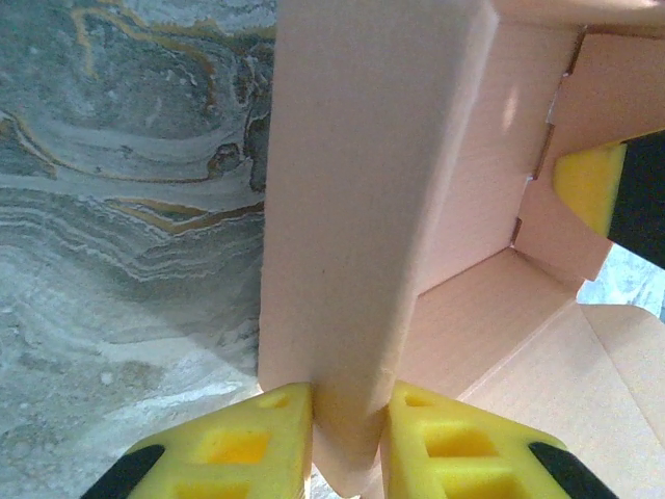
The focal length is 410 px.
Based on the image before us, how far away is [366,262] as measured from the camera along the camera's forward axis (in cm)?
6.8

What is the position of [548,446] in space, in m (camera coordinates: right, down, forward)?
(0.032, 0.030, 0.062)

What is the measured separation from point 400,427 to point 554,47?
15.2 centimetres

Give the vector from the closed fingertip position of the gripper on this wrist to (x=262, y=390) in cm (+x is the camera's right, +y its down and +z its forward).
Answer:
(-2.3, 0.5, 2.3)

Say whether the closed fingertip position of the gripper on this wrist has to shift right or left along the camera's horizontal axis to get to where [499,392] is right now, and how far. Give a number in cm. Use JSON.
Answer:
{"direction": "right", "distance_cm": 5.5}

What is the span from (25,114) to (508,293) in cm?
17.4

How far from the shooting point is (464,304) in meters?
0.167

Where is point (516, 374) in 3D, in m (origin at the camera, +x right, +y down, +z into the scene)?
(0.066, 0.046, 0.150)

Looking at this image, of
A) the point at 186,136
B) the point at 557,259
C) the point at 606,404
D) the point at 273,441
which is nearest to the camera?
the point at 273,441

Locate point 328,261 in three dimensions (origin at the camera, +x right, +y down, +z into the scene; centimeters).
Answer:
(-0.2, 0.2, 7.6)

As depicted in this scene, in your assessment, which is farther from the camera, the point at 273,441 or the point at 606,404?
the point at 606,404

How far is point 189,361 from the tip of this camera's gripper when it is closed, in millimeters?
41

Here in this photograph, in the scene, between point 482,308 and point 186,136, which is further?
point 482,308

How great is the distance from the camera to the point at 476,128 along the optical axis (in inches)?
5.63

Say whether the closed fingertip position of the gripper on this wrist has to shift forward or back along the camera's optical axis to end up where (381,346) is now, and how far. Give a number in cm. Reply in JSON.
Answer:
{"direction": "back", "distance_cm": 2.3}

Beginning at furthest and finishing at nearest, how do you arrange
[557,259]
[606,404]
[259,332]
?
[557,259]
[606,404]
[259,332]

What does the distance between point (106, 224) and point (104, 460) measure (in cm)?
5.5

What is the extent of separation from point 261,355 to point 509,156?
12.6cm

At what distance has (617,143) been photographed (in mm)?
145

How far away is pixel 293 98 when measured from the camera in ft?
0.238

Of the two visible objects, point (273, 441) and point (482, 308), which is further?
point (482, 308)

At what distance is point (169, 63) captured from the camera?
8.8 centimetres

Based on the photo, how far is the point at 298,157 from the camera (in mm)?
75

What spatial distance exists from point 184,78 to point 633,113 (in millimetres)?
161

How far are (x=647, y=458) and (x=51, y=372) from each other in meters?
0.197

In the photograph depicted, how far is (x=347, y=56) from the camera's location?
6.0 cm

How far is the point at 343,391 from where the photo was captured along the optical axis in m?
0.082
